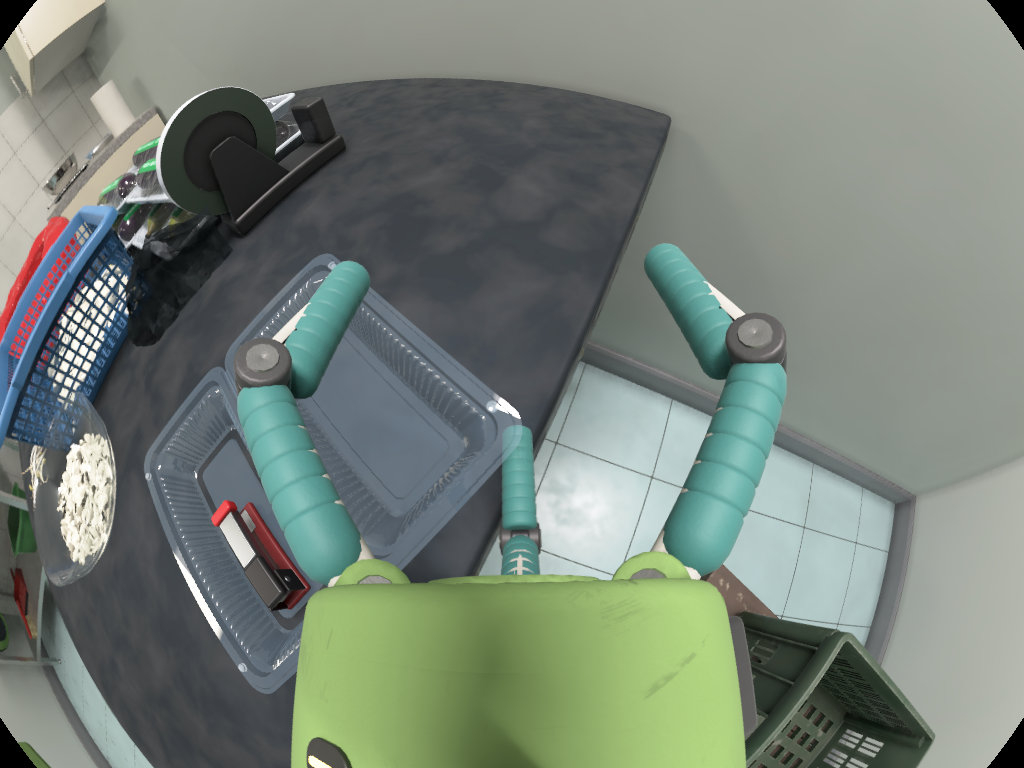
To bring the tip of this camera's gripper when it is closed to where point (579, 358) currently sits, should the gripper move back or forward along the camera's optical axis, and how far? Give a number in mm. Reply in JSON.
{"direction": "forward", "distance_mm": 117}

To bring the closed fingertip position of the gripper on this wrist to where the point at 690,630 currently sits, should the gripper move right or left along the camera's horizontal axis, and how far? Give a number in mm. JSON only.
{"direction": "right", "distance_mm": 23}

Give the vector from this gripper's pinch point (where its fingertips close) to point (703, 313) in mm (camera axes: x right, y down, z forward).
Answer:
(45, 1, -52)

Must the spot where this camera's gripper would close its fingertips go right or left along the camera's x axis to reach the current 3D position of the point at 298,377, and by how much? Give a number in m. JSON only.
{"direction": "left", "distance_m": 0.048}

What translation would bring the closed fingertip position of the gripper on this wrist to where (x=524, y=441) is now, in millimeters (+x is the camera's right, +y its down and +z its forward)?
(6, 43, 31)

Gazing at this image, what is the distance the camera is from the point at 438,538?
0.17 metres

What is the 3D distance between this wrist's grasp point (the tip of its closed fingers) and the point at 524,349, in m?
0.09

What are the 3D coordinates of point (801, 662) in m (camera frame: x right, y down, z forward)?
(0.311, 0.299, 0.225)

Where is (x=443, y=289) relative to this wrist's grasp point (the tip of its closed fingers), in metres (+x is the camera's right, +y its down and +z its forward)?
(-0.045, -0.045, 0.106)

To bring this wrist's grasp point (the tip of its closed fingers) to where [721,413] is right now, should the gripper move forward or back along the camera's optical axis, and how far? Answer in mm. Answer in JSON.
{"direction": "back", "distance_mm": 66}

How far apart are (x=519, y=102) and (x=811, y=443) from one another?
109.2 cm

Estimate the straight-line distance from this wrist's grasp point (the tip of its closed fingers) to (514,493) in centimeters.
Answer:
6.3

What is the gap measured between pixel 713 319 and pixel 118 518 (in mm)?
417

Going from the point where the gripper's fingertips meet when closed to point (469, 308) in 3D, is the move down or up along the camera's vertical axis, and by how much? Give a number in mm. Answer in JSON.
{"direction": "up", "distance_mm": 30}

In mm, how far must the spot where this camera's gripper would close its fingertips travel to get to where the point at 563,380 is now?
85

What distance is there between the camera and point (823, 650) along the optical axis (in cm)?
20.6

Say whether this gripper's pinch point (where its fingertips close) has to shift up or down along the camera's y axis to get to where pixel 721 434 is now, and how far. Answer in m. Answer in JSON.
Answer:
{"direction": "down", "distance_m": 0.027}

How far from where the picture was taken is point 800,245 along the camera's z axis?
1.383 feet

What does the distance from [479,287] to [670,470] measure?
85.6 cm

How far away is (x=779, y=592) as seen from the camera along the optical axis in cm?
72.9
